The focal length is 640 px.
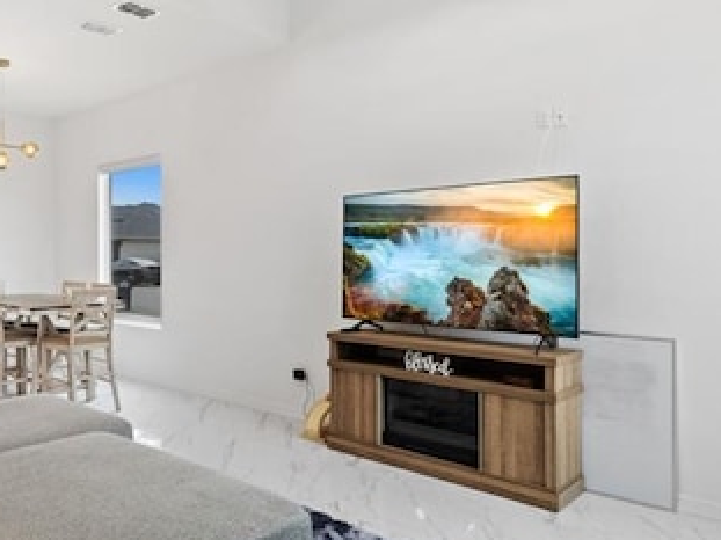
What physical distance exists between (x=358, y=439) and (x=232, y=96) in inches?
110

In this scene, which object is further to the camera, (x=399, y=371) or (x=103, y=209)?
(x=103, y=209)

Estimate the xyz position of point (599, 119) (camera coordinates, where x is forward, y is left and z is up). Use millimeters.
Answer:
(3362, -1126, 740)

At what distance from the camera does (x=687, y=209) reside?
3.16 m

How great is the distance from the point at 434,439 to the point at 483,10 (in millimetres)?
2349

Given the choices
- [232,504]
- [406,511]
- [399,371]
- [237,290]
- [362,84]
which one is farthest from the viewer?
[237,290]

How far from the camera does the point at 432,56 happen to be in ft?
12.7

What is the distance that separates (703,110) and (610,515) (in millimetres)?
1830

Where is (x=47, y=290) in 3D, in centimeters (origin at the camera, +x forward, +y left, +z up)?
(682, 357, -24)

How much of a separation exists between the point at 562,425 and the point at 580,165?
4.16 feet

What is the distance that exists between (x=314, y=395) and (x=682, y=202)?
2.46 meters

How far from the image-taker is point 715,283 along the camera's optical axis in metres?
3.11

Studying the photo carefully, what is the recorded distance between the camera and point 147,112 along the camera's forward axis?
18.7 ft

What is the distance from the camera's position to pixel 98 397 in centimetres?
497

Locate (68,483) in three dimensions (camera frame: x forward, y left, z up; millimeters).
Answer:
(1802, 869, -633)

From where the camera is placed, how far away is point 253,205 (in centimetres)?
479

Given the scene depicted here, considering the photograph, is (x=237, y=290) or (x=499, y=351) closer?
(x=499, y=351)

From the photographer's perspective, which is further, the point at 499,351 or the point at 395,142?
the point at 395,142

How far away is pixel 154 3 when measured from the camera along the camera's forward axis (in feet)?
12.1

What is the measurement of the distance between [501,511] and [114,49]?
398 centimetres

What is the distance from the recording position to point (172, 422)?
433 centimetres

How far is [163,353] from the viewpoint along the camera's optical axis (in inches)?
217

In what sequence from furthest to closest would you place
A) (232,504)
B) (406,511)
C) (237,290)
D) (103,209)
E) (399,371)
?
(103,209) > (237,290) > (399,371) > (406,511) > (232,504)
